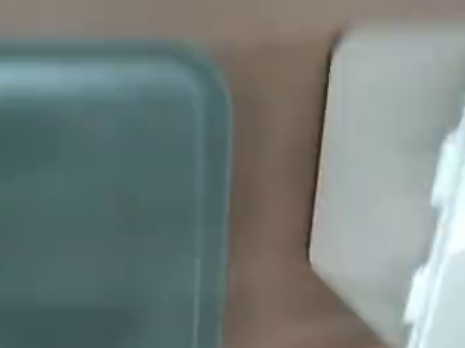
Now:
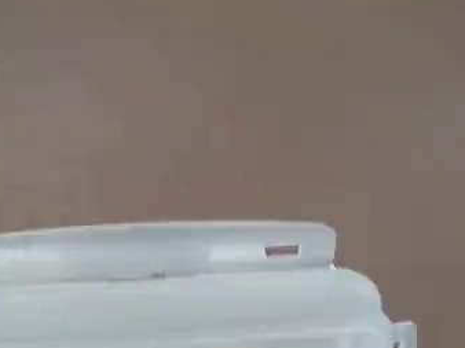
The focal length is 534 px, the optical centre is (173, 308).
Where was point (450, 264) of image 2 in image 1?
out of view
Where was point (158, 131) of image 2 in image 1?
out of view
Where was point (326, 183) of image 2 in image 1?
out of view
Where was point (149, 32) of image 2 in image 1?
out of view
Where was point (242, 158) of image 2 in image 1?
out of view
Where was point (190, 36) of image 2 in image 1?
out of view
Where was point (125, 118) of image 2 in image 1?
out of view
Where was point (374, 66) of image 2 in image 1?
out of view
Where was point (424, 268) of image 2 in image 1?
out of view
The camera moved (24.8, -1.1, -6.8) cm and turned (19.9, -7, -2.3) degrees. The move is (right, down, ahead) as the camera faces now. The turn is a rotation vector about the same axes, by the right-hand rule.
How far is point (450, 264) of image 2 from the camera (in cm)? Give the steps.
Match in image 1: out of view, so can't triangulate
Depth by eye ≈ 39.9 cm
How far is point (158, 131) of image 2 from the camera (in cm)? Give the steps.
Match in image 1: out of view, so can't triangulate
Depth by eye ≈ 34.9 cm
